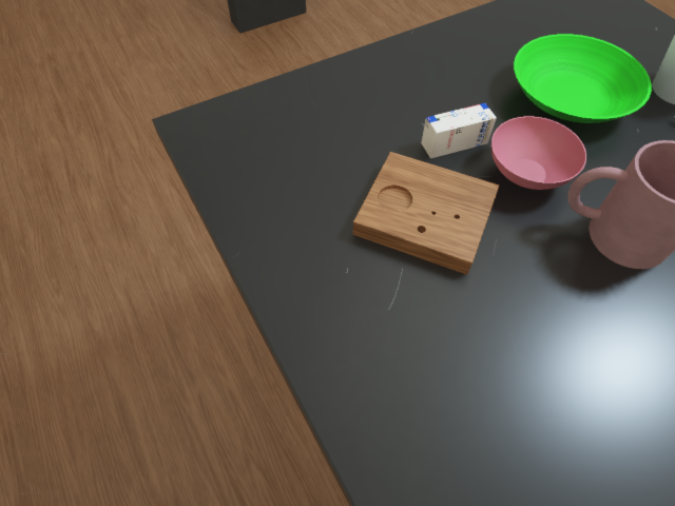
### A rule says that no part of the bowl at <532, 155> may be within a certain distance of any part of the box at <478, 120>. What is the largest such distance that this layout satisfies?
10 mm.

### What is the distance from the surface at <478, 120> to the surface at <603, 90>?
201 mm.

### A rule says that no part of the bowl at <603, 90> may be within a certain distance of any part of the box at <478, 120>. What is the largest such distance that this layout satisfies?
57 mm.

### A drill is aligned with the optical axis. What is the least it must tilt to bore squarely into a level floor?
33 degrees.

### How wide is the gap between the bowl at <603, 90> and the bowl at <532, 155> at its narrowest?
23 mm.

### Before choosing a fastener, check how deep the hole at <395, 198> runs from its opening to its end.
5 mm.

